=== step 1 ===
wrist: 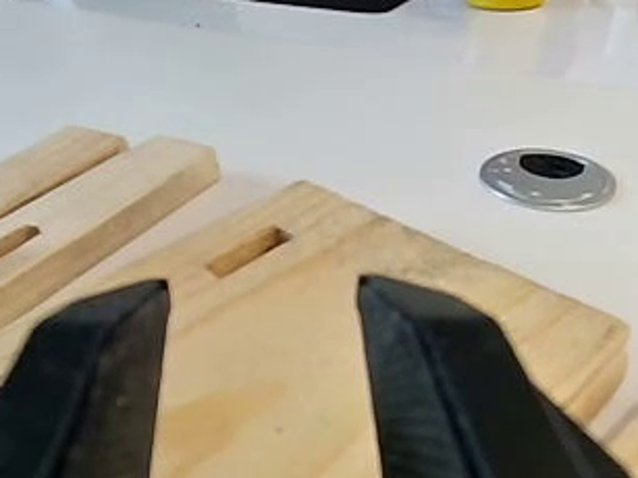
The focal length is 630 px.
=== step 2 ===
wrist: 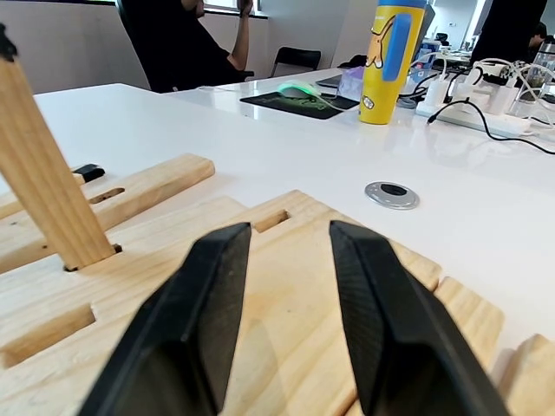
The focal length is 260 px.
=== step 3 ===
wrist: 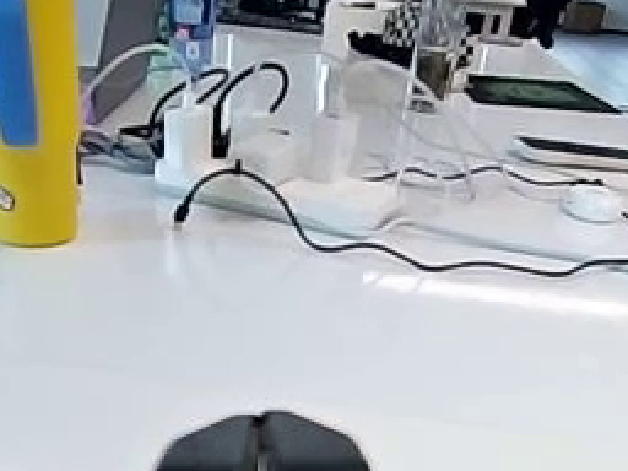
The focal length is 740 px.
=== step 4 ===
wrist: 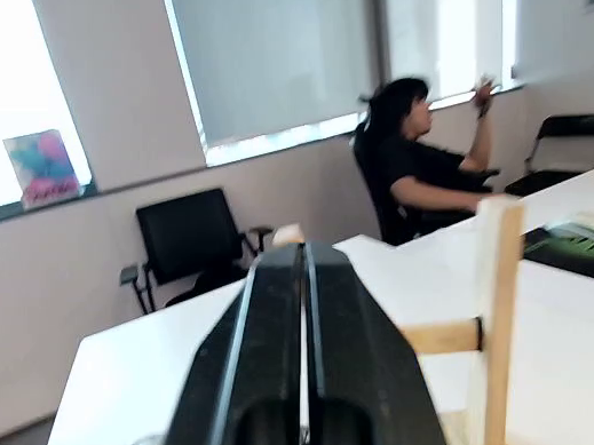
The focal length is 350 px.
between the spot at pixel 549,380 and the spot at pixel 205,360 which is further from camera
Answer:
The spot at pixel 549,380
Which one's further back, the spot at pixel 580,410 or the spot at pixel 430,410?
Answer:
The spot at pixel 580,410
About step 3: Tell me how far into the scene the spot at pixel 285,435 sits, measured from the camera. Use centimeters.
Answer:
8.1 centimeters
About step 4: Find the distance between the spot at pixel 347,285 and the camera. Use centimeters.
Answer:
7.0 centimeters
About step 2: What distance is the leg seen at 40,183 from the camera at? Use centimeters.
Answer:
12.3 centimeters
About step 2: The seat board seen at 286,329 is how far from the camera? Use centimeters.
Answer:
12.9 centimeters
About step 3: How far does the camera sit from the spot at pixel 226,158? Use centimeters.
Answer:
72.6 centimeters
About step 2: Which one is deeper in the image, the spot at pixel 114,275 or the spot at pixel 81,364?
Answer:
The spot at pixel 114,275
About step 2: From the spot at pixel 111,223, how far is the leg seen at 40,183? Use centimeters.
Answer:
9.8 centimeters
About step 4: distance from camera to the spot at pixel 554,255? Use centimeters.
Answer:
57.8 centimeters
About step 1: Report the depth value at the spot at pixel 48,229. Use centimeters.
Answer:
24.2 centimeters
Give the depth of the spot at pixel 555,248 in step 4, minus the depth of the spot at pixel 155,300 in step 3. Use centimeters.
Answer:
9.6 centimeters
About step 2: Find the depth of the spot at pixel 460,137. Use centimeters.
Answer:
50.1 centimeters
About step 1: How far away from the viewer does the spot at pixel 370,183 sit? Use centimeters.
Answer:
31.5 centimeters
